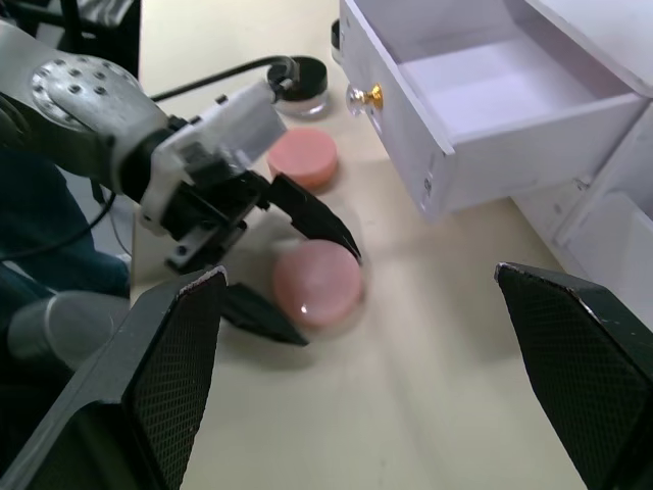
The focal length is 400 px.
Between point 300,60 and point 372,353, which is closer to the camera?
point 372,353

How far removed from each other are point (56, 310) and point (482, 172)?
0.368 meters

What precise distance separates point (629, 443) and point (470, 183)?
13.1 centimetres

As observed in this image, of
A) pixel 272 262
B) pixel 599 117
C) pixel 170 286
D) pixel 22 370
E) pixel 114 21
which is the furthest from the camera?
pixel 114 21

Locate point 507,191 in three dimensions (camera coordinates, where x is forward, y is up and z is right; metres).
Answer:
(0.193, 0.024, 0.086)

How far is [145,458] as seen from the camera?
6.1 cm

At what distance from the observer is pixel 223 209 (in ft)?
0.720

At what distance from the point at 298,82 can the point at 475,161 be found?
0.701 ft

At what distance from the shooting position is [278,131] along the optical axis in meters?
0.215

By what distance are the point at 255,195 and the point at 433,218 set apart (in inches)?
4.08

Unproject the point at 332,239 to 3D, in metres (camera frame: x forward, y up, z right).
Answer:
(0.258, 0.001, 0.002)

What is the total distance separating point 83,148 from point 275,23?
0.298m

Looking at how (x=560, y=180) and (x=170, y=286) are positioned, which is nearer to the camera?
(x=170, y=286)

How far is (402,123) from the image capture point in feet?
0.631

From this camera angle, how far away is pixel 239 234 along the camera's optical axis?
0.767 ft

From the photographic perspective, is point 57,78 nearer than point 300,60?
Yes

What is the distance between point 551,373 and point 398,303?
0.163m

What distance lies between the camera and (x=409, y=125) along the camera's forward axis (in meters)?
0.185

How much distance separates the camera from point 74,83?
0.698 feet

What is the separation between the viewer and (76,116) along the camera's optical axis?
0.208 metres

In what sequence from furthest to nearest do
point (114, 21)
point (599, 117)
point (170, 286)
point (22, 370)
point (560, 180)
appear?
point (114, 21) > point (22, 370) > point (560, 180) > point (599, 117) > point (170, 286)

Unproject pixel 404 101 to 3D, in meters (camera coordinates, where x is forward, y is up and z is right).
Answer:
(0.184, 0.064, 0.035)

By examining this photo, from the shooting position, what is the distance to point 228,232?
218 mm
